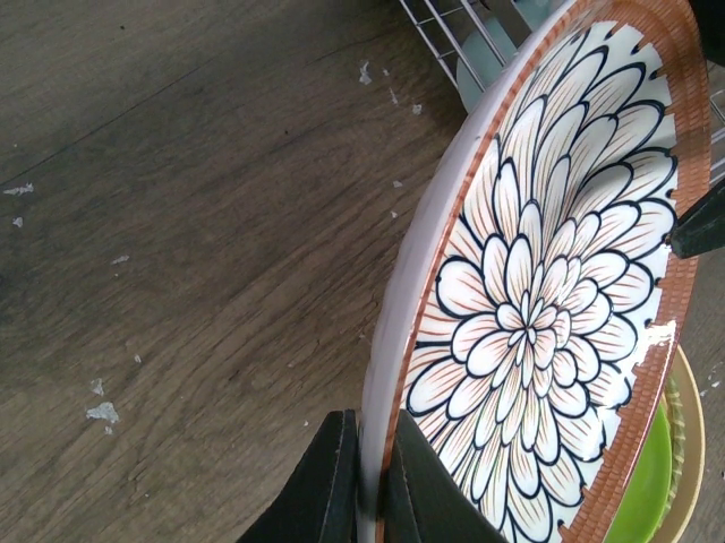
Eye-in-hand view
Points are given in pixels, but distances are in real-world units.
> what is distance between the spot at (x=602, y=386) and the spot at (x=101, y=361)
26.2 centimeters.
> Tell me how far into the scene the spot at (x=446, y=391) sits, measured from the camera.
13.0 centimeters.
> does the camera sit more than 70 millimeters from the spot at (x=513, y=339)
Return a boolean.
True
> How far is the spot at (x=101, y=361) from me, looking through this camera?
24.7 centimeters.
